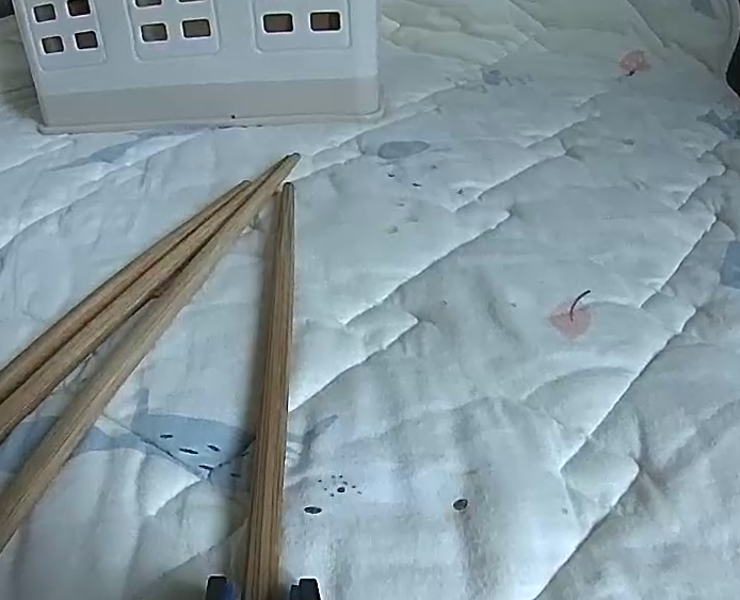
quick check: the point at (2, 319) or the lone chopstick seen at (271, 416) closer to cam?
the lone chopstick seen at (271, 416)

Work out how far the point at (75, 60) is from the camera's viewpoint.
30.7 centimeters

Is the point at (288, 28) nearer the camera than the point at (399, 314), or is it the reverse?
the point at (399, 314)

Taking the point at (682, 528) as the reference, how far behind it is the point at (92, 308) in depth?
5.9 centimeters

